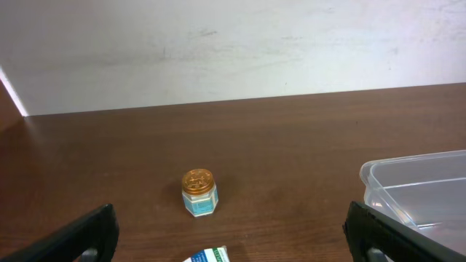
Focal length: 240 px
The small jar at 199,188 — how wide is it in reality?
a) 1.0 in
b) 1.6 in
b
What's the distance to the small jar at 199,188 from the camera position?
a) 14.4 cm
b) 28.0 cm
b
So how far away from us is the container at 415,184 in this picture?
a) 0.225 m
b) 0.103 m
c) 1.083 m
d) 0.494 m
a
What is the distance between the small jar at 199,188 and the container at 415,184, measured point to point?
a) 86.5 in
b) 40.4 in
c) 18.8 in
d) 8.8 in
d
